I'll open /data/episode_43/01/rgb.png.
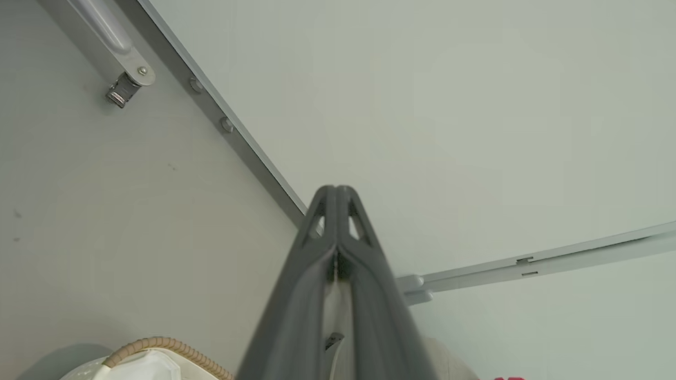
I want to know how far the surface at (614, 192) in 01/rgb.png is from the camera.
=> roughly 59.7 cm
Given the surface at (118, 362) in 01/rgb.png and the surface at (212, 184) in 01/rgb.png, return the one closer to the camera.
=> the surface at (118, 362) in 01/rgb.png
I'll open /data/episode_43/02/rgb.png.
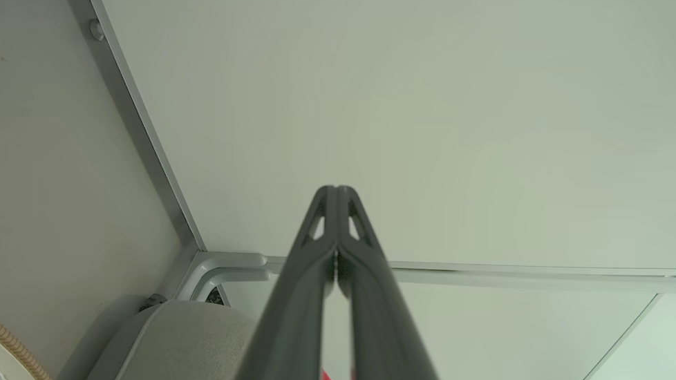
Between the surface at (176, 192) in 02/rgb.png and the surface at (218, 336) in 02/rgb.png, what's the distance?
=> roughly 34.2 cm
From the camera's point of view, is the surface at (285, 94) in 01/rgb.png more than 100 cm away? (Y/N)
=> N
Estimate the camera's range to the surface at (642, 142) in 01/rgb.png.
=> roughly 52.8 cm
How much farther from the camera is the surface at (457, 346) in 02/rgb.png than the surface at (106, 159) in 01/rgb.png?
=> 48.9 cm
